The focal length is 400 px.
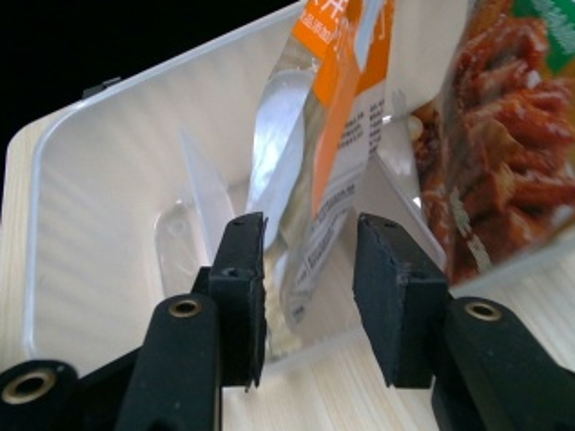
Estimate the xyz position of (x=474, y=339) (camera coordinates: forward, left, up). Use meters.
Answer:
(0.063, -0.029, -0.019)

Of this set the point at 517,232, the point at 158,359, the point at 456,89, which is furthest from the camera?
the point at 456,89

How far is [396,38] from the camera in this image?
0.728 ft

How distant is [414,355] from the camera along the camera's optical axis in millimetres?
79

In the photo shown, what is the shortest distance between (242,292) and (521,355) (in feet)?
0.147

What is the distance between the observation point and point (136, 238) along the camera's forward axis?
0.241 metres

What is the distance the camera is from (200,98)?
20.8 centimetres

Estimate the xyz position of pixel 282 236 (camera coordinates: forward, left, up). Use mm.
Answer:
(150, 2, -8)

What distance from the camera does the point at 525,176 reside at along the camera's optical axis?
0.133m

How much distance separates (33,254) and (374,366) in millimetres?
159

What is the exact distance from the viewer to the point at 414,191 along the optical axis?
23.3 cm

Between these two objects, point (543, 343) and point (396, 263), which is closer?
point (396, 263)

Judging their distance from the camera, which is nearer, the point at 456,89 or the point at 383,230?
the point at 383,230

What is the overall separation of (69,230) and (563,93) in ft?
0.649

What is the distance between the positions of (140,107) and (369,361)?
6.74 inches

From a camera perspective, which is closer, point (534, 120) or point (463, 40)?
point (534, 120)

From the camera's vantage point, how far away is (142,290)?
22.5 centimetres

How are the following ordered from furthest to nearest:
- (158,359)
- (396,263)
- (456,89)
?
(456,89) > (396,263) > (158,359)

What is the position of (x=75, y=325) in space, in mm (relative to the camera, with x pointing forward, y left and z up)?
(156, 86, -45)

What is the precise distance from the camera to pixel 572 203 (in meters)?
0.113

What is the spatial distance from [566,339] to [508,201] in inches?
3.47

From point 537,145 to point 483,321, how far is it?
0.287 feet

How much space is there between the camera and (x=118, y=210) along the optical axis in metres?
0.226
